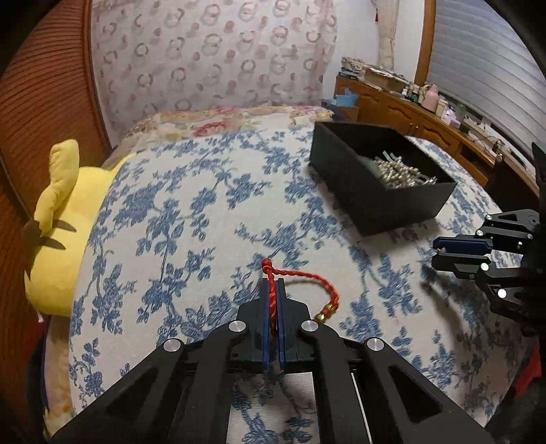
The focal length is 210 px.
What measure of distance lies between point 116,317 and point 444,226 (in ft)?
1.140

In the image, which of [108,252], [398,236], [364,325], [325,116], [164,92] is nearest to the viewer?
[364,325]

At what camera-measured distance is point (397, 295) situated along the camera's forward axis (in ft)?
0.460

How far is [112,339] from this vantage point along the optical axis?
104 mm

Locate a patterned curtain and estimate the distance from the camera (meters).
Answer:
(212, 58), 1.344 meters

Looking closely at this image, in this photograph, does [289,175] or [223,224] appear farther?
[289,175]

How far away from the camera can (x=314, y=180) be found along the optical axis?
228mm

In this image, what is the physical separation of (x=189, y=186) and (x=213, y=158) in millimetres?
60

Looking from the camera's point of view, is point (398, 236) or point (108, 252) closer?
point (108, 252)

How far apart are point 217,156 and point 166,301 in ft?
0.635

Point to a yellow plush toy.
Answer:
(58, 232)

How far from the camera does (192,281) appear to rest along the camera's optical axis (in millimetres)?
143

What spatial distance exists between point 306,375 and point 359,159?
164 millimetres

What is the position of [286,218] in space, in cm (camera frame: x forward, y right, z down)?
(18.7, 1.2, -1.2)

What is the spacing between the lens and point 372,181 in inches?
5.82

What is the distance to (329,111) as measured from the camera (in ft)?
4.106

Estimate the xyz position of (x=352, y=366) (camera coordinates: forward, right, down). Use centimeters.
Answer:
(6.5, 3.1, 5.1)

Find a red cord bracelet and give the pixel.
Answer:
(300, 277)

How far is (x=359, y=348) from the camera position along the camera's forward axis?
69 mm

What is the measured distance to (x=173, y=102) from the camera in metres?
1.534

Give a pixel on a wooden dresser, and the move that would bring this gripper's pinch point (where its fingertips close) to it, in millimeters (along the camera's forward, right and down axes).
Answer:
[410,116], offset (1016, 1028, -903)
